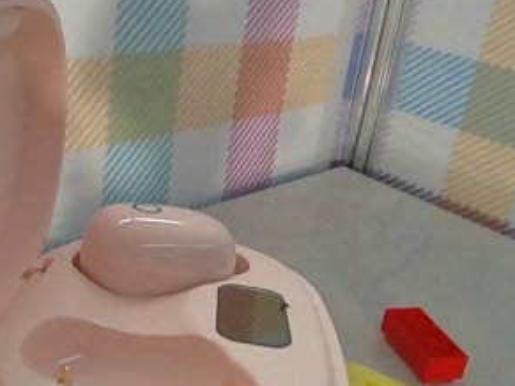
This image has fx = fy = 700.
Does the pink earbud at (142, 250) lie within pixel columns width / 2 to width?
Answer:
No.
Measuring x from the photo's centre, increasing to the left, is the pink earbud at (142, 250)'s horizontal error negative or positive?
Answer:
Positive.
